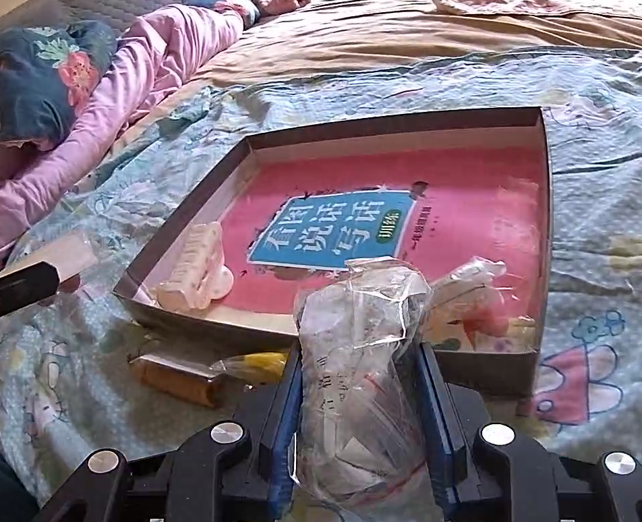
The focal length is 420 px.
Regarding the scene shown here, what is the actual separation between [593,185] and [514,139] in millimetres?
82

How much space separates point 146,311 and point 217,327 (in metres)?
0.082

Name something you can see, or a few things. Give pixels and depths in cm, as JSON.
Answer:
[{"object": "tan roll", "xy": [180, 380], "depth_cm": 24.1}, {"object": "cream hair clip", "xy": [196, 268], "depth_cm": 29.0}, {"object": "blue floral pillow", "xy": [41, 78], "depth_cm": 58.7}, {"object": "pink book", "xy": [472, 186], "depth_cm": 29.6}]

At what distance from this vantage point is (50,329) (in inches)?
14.85

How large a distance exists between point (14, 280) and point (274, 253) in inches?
7.73

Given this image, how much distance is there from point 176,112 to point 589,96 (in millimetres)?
685

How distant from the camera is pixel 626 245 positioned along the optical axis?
0.666ft

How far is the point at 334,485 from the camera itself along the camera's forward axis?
0.095 metres

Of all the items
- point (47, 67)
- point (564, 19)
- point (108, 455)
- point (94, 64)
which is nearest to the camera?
point (108, 455)

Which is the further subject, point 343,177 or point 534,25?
point 534,25

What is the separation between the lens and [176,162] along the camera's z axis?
0.576 m

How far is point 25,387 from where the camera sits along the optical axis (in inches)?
13.12

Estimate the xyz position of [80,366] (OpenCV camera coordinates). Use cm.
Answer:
(-20.9, 9.0, 30.6)

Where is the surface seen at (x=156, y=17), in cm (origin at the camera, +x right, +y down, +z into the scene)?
(-49.1, -68.6, 97.3)

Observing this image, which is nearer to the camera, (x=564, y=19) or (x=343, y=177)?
(x=343, y=177)

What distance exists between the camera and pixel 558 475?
64 millimetres

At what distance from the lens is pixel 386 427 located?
0.098 meters

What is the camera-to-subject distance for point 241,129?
23.09 inches
